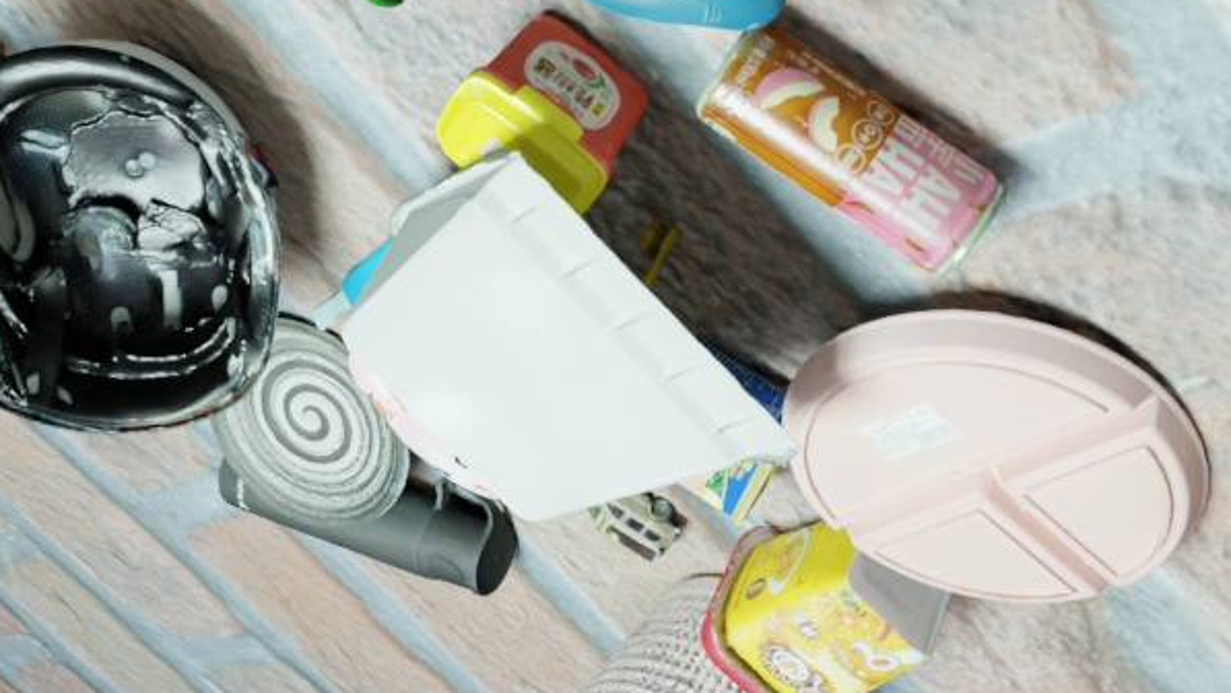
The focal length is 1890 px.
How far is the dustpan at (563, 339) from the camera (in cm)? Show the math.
Opposite edges: (412, 199), (691, 484)
True size across the line of sight ≈ 22.7 cm
Apparent size = √((691 - 412)² + (484 - 199)²) = 399 px
Distance = focal length × true size / apparent size = 1890 × 22.7 / 399 = 107.5 cm
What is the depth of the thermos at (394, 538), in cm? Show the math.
Opposite edges: (221, 461), (513, 559)
True size across the line of sight ≈ 24.0 cm
Apparent size = √((513 - 221)² + (559 - 461)²) = 308 px
Distance = focal length × true size / apparent size = 1890 × 24.0 / 308 = 147.3 cm
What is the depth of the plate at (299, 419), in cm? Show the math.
Opposite edges: (241, 396), (398, 498)
True size across the line of sight ≈ 14.1 cm
Apparent size = √((398 - 241)² + (498 - 396)²) = 187 px
Distance = focal length × true size / apparent size = 1890 × 14.1 / 187 = 142.5 cm
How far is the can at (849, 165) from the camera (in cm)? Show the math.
Opposite edges: (725, 61), (980, 234)
True size across the line of sight ≈ 14.9 cm
Apparent size = √((980 - 725)² + (234 - 61)²) = 308 px
Distance = focal length × true size / apparent size = 1890 × 14.9 / 308 = 91.4 cm
